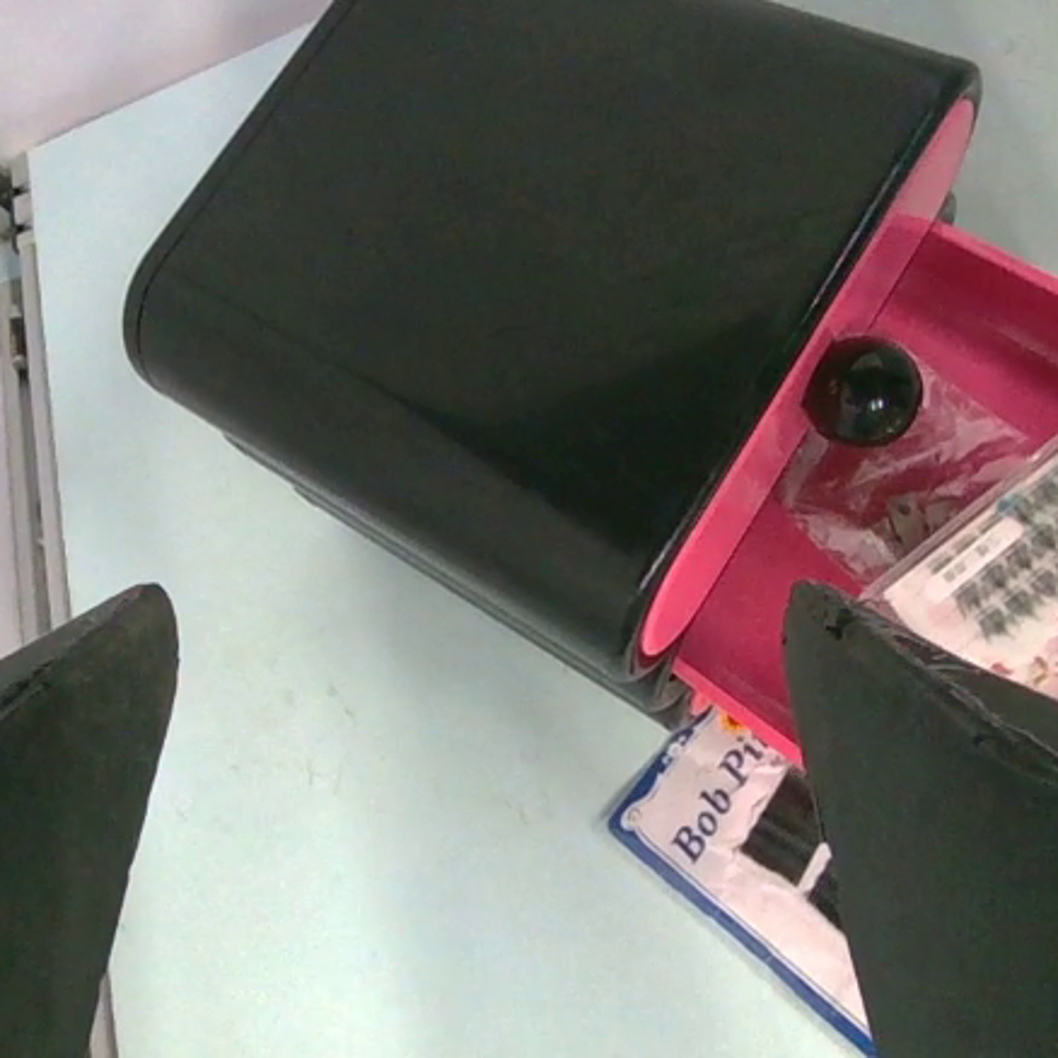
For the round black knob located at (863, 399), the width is 2.9 cm.
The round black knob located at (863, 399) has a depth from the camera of 27.2 cm.
